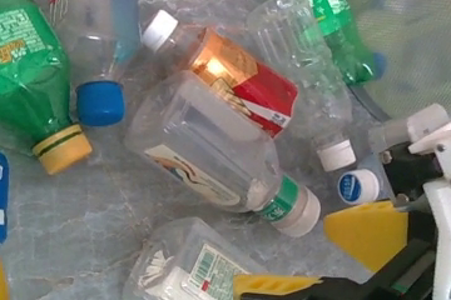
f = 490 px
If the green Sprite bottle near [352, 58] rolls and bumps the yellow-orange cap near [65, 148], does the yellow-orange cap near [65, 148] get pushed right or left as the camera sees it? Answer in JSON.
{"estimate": "left"}

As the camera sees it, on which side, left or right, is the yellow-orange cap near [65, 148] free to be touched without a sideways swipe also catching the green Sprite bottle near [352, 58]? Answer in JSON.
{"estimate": "left"}

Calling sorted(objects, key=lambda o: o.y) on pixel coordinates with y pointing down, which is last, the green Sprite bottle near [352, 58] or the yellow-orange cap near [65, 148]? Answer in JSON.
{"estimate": "the yellow-orange cap"}

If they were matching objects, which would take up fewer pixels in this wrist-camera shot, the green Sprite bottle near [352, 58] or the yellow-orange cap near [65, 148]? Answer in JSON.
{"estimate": "the green Sprite bottle"}

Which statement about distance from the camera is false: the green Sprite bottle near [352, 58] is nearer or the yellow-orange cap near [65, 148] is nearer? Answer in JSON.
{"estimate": "the green Sprite bottle is nearer"}

